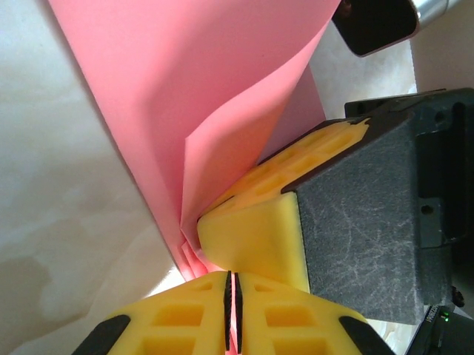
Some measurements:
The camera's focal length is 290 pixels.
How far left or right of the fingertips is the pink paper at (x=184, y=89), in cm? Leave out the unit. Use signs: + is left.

1.7

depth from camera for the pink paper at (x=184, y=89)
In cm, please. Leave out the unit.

9.6

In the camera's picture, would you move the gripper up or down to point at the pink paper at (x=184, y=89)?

up

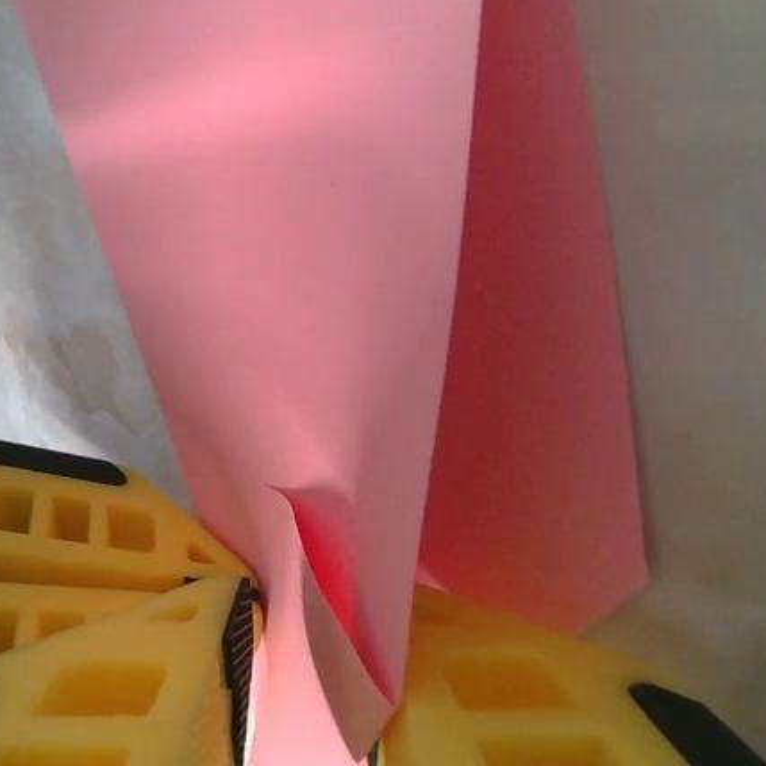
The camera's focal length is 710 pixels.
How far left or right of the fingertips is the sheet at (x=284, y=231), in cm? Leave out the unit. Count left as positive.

0.3

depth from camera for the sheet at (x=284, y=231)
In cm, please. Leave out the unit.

10.2

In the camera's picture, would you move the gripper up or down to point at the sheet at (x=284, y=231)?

up

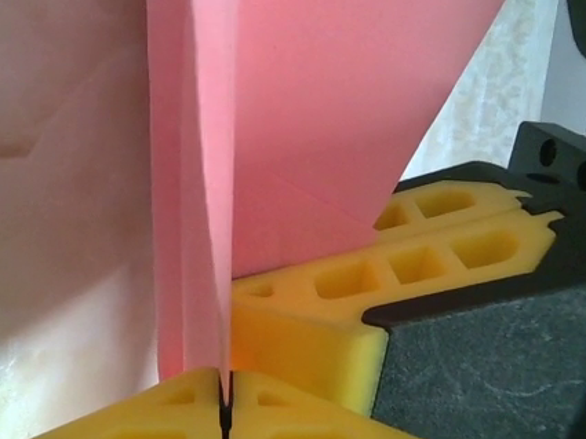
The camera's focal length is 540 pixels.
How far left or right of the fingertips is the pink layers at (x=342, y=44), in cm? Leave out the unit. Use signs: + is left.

-2.0

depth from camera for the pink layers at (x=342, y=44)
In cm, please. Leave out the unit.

9.6

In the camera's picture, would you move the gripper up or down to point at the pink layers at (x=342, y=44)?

up

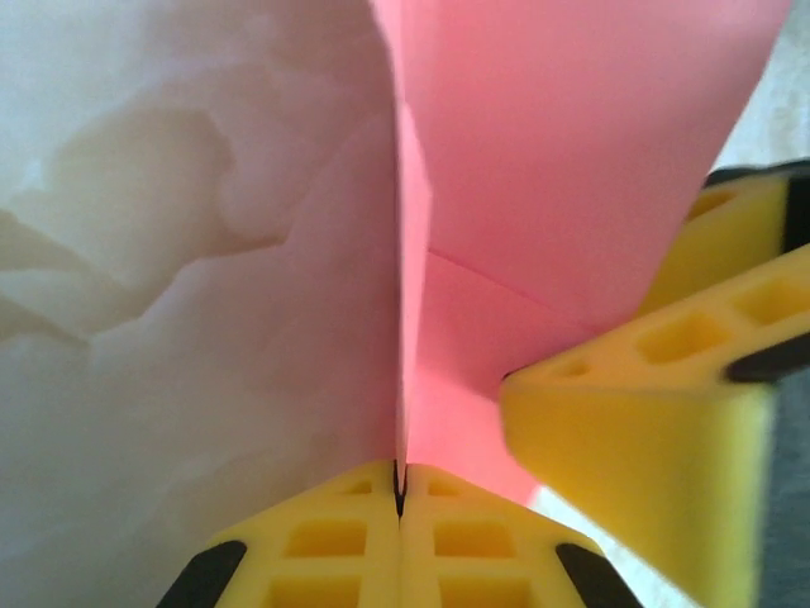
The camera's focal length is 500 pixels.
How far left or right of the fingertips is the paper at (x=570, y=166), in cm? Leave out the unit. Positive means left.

-3.3

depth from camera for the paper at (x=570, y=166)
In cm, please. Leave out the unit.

9.8

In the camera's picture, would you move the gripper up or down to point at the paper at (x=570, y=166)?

up

